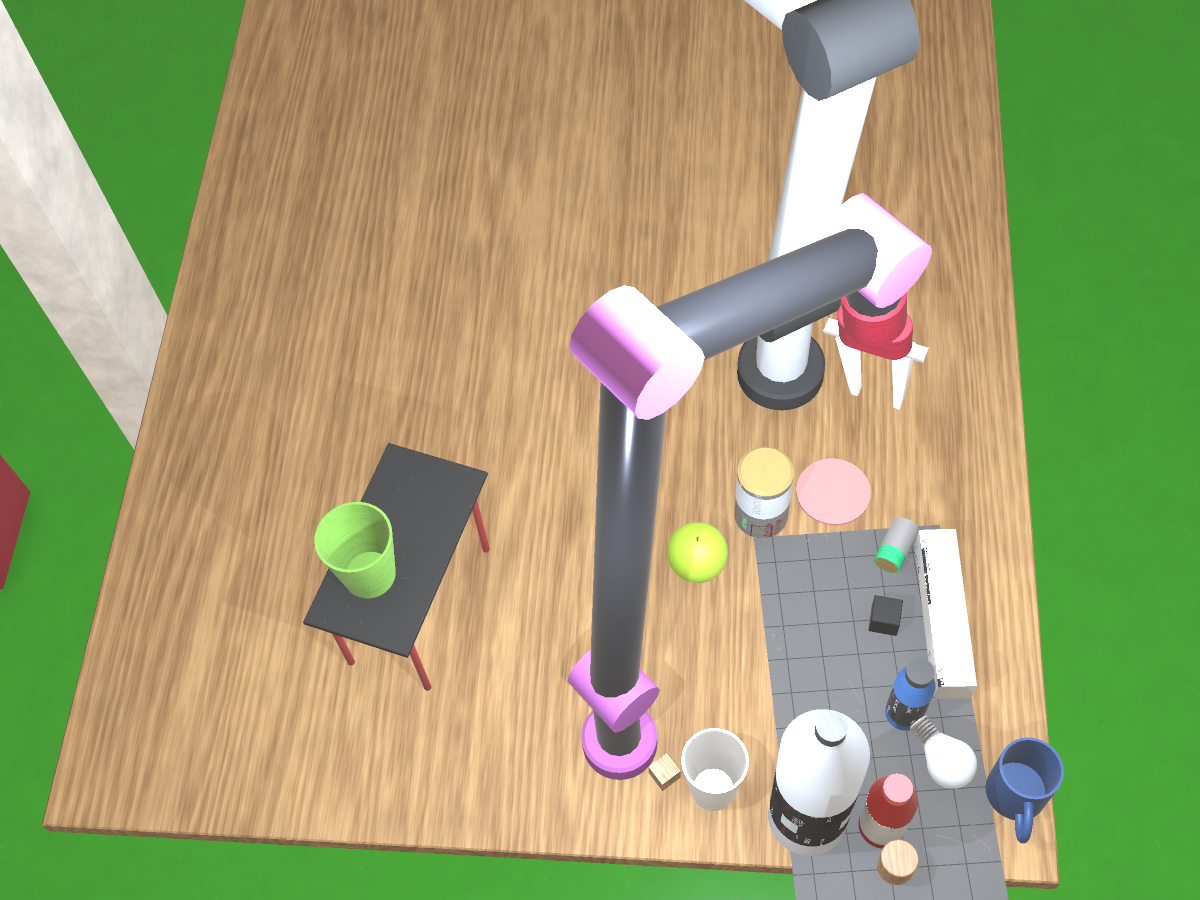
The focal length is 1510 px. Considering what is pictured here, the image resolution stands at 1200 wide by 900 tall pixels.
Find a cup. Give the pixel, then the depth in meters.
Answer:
[358,547], 1.673 meters

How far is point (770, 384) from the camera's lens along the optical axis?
75.89 inches

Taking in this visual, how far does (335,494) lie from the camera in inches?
75.57

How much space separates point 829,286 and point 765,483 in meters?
0.603

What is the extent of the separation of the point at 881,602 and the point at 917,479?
0.194 m

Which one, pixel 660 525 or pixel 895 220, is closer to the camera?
pixel 895 220

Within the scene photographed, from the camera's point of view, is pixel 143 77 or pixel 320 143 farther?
pixel 143 77

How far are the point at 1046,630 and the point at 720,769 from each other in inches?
45.68

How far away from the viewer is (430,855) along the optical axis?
2.533 metres

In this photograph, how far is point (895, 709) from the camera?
1697mm

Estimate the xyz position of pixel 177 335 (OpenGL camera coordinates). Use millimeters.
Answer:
(-572, 155, -2049)

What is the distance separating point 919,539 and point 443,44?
1.061 metres

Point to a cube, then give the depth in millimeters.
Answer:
(664, 772), 1699 millimeters

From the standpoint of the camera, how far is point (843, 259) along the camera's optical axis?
1194 millimetres

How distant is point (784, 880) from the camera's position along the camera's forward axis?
8.157ft

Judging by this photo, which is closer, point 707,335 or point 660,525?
point 707,335

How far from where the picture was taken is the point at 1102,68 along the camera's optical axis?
3.297 metres

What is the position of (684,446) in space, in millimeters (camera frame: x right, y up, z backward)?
(108, 4, -1930)

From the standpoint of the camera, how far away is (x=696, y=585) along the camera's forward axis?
6.023 ft
